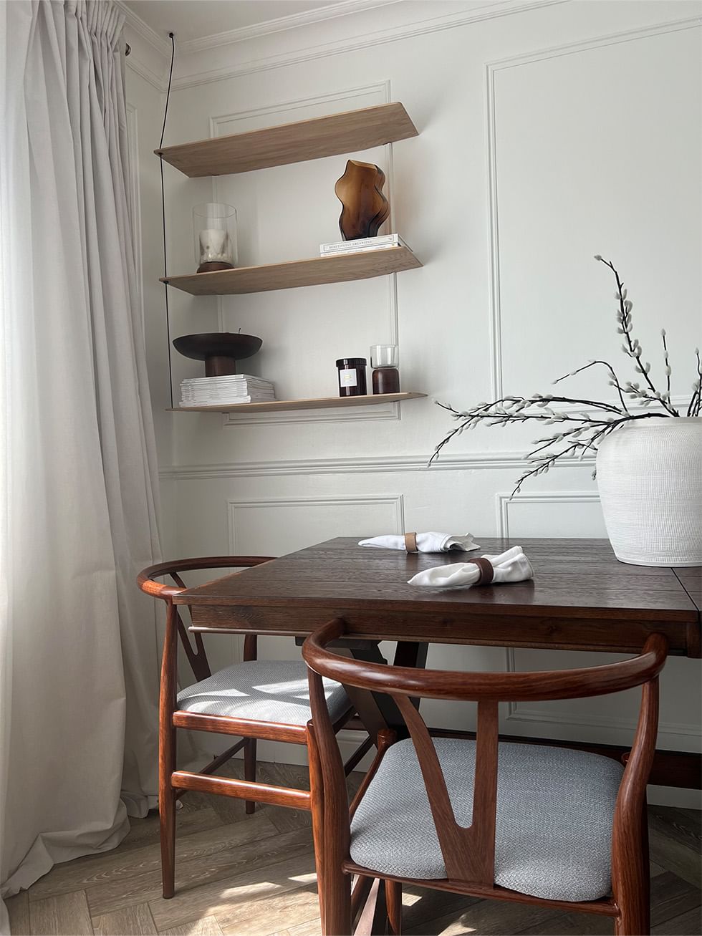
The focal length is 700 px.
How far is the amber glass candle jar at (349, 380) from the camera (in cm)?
232.4
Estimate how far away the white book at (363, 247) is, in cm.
224.0
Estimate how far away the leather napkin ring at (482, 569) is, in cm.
144.4
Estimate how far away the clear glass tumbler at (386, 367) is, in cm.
231.4
